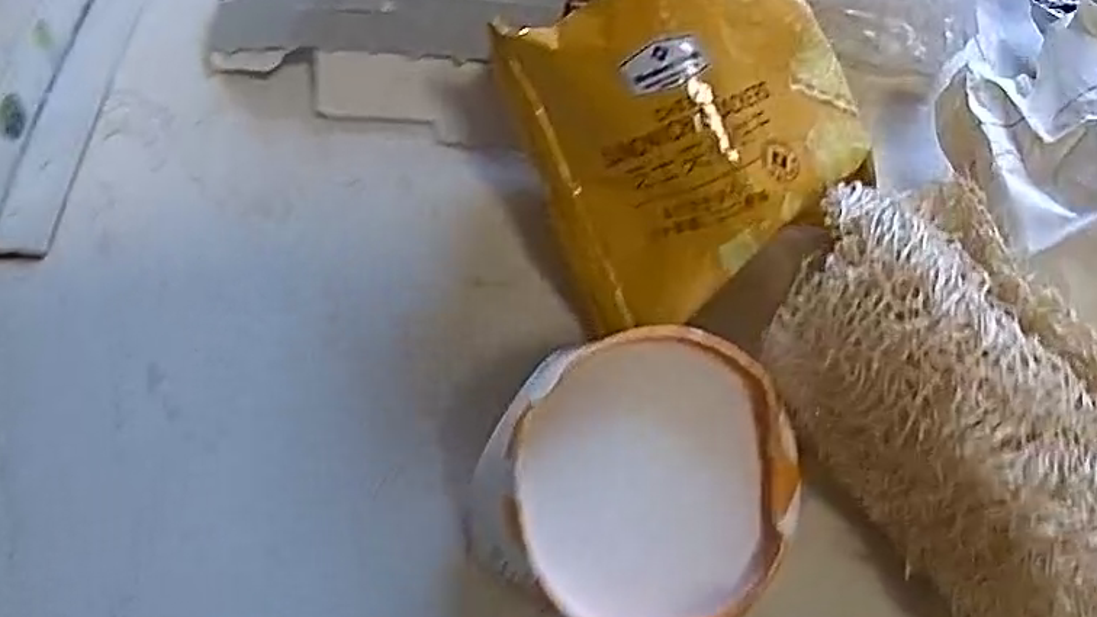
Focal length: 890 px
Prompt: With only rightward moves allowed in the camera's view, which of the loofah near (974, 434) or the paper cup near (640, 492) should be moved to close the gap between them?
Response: the paper cup

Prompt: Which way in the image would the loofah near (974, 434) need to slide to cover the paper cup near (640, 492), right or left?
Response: left

